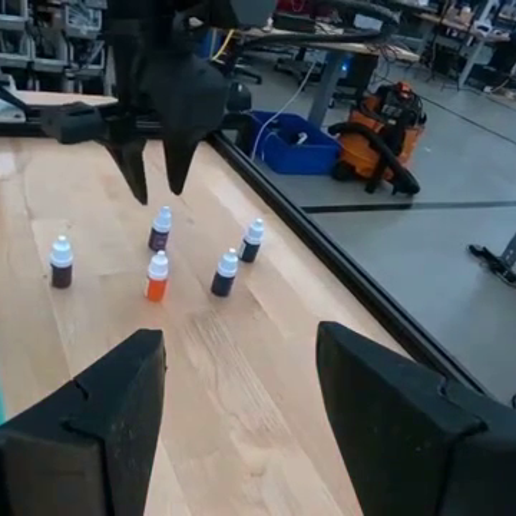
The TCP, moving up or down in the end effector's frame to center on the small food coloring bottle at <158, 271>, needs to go 94 millimetres down.
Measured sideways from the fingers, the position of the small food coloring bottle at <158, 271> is 45 millimetres to the left.
